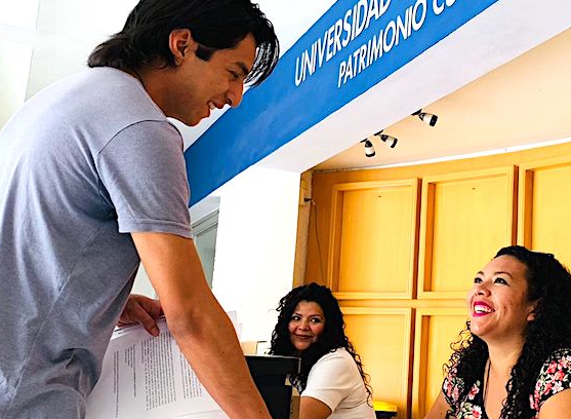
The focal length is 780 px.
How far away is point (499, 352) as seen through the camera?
6.75 ft

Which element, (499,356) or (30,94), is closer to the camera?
(499,356)

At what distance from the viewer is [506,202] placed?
13.8 feet

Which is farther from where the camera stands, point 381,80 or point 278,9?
point 278,9

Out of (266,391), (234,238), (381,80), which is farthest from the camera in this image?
(234,238)

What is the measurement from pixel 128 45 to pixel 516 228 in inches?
132

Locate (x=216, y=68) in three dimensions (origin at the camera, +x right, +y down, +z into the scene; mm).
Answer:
(-105, -216, 1206)

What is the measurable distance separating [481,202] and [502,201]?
0.14 m

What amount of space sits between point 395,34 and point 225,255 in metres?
2.98

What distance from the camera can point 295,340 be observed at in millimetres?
3492

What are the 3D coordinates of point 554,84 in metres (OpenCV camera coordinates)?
(1.16, -0.54, 3.41)

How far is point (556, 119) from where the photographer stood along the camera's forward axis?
3.79 m

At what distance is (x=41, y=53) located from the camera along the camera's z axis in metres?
4.56

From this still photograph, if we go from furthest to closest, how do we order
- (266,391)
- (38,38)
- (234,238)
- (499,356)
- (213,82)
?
(234,238)
(38,38)
(499,356)
(266,391)
(213,82)

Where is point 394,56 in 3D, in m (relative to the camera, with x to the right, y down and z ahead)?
(0.36, -0.51, 2.63)

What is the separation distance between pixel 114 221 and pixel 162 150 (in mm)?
119

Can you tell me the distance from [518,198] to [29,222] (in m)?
3.53

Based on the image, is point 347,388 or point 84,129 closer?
point 84,129

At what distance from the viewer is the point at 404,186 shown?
471 cm

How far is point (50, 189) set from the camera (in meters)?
1.02

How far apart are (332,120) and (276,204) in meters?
1.59

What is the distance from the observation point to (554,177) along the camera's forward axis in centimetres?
405

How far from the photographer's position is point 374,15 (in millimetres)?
2791
